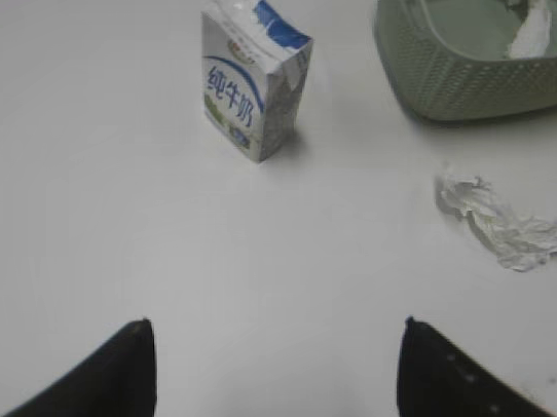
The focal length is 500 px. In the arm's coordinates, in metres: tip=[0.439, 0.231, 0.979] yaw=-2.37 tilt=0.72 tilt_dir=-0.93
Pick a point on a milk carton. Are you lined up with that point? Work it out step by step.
Milk carton: at (256, 55)
Spot straight below the gripper: (233, 394)
Gap right in the image ≈ 0.002 m
Gap up in the image ≈ 0.190 m
Image right, in the arm's axes = (cos(yaw), sin(yaw)) = (cos(-2.37), sin(-2.37)) = (-0.717, -0.697)
Image up, in the arm's axes = (-sin(yaw), cos(yaw)) = (0.697, -0.717)
Move = gap right × image right + gap up × image up = 0.002 × (-0.717, -0.697) + 0.190 × (0.697, -0.717) = (0.131, -0.138) m
New position = tip + move = (0.439, 0.231) + (0.131, -0.138) = (0.570, 0.093) m
Length of the move = √(0.131² + (-0.138)²) = 0.190 m
Lined up (within 0.02 m)? 0.190 ≥ 0.02, so no
